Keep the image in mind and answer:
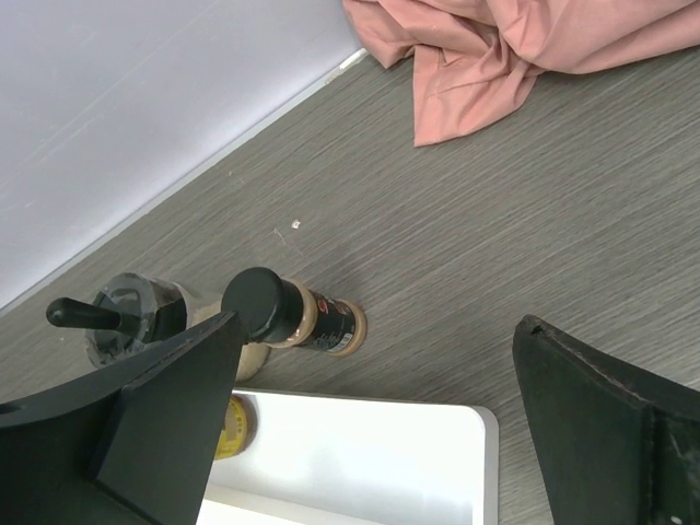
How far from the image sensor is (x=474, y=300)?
0.30m

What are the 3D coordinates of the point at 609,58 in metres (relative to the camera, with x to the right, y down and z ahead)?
(0.155, -0.121, 0.270)

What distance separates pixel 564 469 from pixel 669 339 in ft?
0.62

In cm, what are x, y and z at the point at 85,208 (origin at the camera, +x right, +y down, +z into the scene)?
(-26.3, -5.4, 48.9)

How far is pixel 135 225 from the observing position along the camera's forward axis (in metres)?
0.48

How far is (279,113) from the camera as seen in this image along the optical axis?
431 millimetres

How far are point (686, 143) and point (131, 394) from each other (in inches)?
12.28

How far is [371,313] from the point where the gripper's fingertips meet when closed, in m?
0.19

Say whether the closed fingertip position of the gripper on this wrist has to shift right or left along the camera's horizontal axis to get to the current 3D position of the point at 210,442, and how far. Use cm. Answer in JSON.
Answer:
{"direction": "left", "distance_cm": 4.4}

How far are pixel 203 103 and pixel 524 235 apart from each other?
11.74 inches

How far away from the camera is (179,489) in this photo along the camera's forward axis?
0.11 metres

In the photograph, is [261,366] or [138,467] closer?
[138,467]

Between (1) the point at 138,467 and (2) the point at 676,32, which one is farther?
(2) the point at 676,32

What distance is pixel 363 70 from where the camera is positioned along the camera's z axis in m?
0.40

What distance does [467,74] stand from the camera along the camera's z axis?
31.9 cm

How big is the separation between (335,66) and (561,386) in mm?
379

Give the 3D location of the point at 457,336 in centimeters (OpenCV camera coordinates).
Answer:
(7.0, 4.8, 30.1)

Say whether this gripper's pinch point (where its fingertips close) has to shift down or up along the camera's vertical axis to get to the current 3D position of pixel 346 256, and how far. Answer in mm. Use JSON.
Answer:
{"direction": "up", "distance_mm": 24}

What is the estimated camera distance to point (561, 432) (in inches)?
4.19

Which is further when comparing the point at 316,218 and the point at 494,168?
the point at 316,218

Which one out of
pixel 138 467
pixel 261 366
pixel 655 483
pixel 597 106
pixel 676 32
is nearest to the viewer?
pixel 655 483

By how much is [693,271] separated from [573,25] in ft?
0.50

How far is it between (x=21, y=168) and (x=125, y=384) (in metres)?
0.43

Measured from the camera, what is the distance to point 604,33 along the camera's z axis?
252mm

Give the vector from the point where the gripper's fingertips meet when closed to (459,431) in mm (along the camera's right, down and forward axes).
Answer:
(60, 83, 134)

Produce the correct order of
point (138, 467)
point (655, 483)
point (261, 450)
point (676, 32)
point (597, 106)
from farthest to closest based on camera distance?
point (261, 450) > point (597, 106) > point (676, 32) > point (138, 467) > point (655, 483)

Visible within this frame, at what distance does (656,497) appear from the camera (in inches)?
2.72
